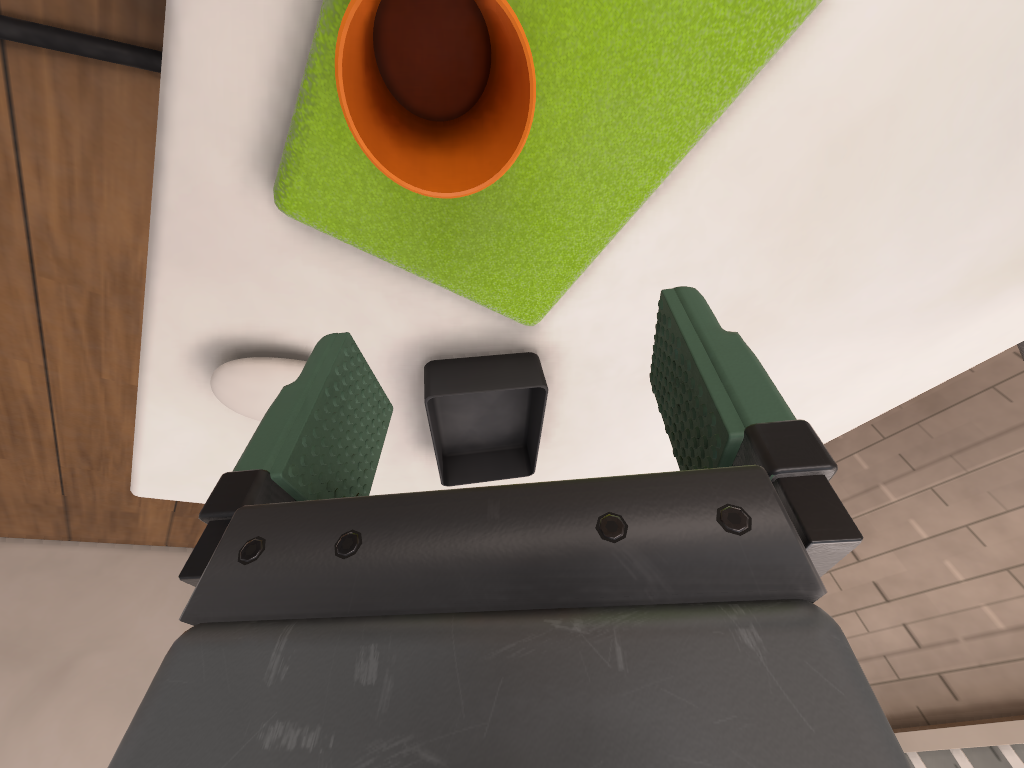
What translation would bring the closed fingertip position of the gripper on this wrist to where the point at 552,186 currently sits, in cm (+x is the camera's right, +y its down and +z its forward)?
(2.8, -12.3, 13.1)

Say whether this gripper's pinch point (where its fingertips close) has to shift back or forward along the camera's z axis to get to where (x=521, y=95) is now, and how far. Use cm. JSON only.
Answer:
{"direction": "forward", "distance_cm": 2.4}

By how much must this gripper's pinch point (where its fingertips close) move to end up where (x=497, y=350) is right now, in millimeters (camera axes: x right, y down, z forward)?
(-14, -25, 271)

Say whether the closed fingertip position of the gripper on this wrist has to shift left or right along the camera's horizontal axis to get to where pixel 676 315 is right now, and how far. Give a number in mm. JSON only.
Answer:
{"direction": "right", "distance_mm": 44}

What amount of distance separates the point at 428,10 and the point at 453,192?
0.097 meters

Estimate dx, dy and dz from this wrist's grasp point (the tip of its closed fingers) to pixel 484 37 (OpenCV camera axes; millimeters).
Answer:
(-12, -162, 63)

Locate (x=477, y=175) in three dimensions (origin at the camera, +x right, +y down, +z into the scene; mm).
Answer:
(-15, -91, 171)

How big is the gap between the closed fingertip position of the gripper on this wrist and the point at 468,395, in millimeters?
316

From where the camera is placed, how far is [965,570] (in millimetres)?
1658

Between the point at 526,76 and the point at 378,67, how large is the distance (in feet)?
0.328

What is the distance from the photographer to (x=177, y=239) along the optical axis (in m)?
0.273

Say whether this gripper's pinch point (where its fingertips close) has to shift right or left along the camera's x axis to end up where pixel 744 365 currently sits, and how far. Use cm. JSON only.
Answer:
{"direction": "right", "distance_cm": 5.2}

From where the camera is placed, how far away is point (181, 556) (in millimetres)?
2198

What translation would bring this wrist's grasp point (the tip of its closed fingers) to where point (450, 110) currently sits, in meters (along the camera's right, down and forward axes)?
(-0.032, -0.140, 0.083)

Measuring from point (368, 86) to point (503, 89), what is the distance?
0.196 feet

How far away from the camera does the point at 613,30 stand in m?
0.207

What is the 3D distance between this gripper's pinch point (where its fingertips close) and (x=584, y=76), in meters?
0.191

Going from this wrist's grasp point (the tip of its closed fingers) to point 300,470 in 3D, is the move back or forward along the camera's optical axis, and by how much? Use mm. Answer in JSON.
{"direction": "back", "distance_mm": 37}

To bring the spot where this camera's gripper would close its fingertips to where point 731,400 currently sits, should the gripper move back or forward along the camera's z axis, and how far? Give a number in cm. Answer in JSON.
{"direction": "back", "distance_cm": 5.0}

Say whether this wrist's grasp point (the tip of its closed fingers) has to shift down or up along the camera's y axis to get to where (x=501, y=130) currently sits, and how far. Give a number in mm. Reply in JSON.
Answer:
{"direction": "up", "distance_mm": 104}
